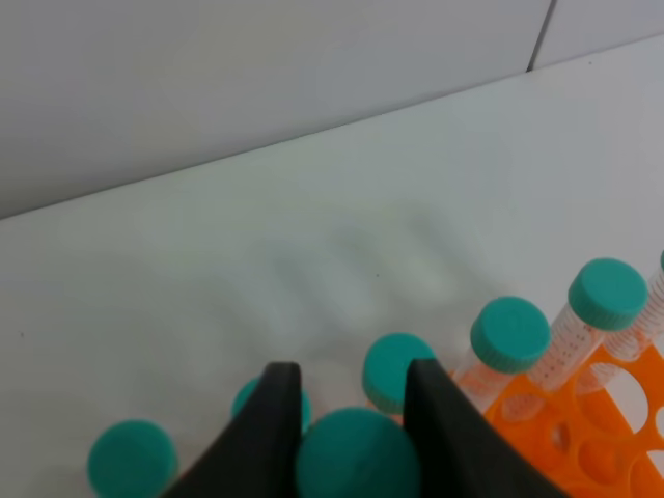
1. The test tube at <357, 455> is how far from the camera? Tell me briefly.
It's 9.7 cm away.
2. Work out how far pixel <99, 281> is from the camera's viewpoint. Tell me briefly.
Its depth is about 35.4 cm.
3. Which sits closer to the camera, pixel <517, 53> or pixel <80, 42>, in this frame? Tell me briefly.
Pixel <80, 42> is in front.
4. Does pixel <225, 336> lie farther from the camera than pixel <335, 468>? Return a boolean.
true
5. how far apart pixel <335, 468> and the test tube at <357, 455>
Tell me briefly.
Looks like 0.4 cm.
